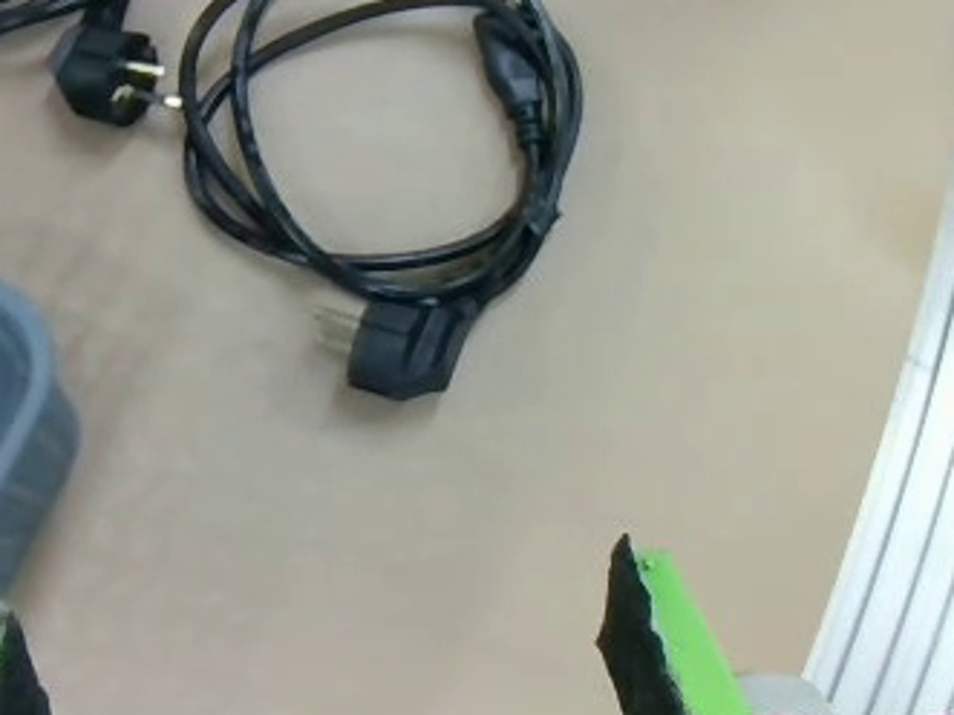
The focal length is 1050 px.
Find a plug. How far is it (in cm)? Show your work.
Position in the image: (102, 64)
Opposite edges: (94, 120), (116, 30)
Apparent size = √((116 - 94)² + (120 - 30)²) = 93 px
Physical size ≈ 3.5 cm
Distance = focal length × physical size / apparent size = 1050 × 3.5 / 93 = 39.5 cm
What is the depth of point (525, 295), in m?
0.406
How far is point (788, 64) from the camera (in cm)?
44.0
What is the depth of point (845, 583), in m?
0.541
